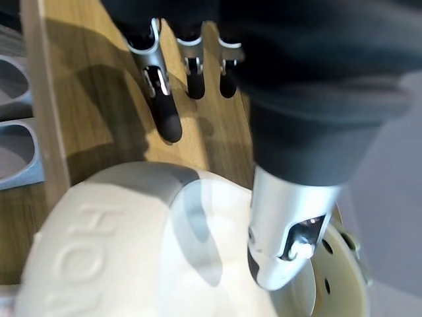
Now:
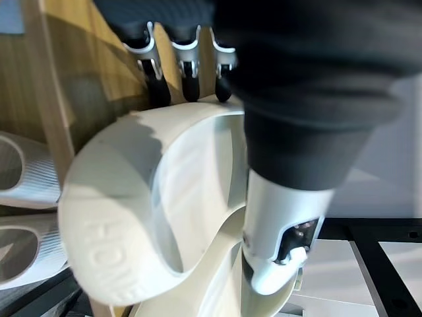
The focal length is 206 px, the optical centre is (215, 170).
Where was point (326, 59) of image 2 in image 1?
on the gripper
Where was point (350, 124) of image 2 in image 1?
on the gripper
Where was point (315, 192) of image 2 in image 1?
on the gripper
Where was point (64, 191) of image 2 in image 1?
moved
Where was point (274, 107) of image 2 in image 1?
on the gripper
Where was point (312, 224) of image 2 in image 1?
on the gripper
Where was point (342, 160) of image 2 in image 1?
on the gripper
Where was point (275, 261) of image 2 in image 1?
on the gripper
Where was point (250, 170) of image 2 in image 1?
on the gripper
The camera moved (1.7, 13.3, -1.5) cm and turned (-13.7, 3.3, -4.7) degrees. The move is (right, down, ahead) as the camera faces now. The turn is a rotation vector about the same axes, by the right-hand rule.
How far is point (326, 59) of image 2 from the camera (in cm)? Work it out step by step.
In image 1: it moves with the camera, so can't triangulate
Depth ≈ 5.2 cm
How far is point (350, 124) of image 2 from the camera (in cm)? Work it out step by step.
In image 1: it moves with the camera, so can't triangulate
Depth ≈ 6.1 cm
